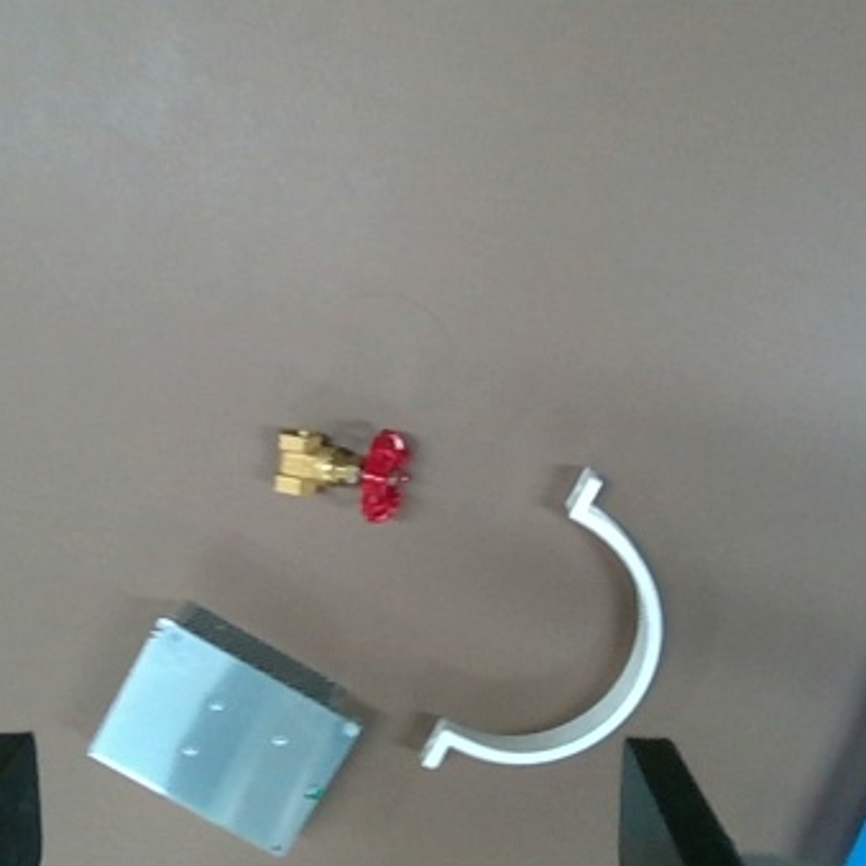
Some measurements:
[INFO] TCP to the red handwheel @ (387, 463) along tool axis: 14.7 inches
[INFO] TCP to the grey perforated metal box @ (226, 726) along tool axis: 15.4 inches
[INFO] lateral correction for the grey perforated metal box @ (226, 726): left
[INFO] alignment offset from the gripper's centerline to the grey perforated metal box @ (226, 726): left 3.4 inches; down 5.9 inches
